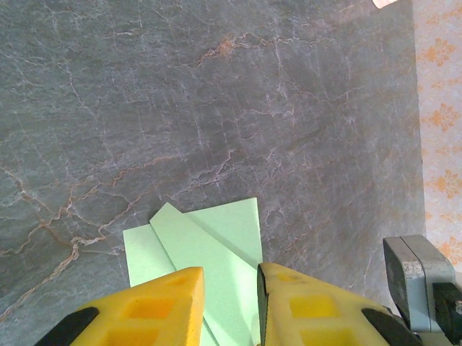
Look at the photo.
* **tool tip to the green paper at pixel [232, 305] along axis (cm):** 5.5
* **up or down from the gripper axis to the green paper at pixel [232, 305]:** down
